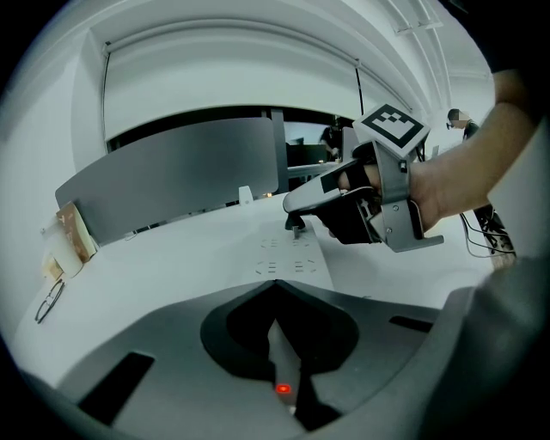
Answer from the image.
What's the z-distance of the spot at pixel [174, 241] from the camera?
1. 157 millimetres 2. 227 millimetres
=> 2
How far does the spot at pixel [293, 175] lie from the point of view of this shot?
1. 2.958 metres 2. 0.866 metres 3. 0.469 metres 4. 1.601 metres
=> 2
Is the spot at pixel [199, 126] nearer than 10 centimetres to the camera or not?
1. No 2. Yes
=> 1
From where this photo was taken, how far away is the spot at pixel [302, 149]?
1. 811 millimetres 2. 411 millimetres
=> 1
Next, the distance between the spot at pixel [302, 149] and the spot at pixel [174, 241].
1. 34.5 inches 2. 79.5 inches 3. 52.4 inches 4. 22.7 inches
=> 1
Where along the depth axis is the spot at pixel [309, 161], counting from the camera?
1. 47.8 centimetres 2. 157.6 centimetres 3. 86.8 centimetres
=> 3
